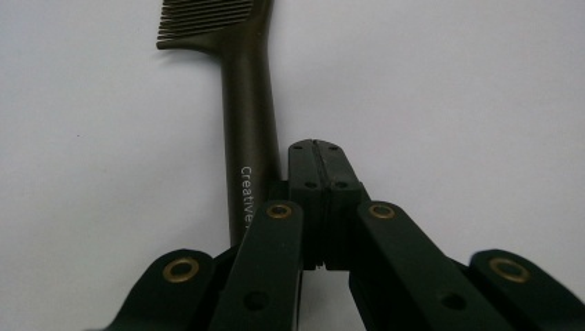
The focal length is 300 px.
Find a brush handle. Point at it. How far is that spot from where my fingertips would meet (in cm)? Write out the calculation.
Where the fingertips would meet: at (319, 170), depth ≈ 11.2 cm
Brush handle: at (253, 159), depth ≈ 8.7 cm
Ahead = object depth - fingertip depth = 8.7 - 11.2 = -2.5 cm
Right of the fingertips ≈ -2.1 cm
Down from the fingertips ≈ -0.4 cm
Straight-line distance = √(ahead² + right² + down²) = √((-2.5)² + (-2.1)² + (-0.4)²) = 3.3 cm
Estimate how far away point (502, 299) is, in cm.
4.9
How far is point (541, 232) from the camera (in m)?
0.111
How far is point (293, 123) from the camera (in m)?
0.119
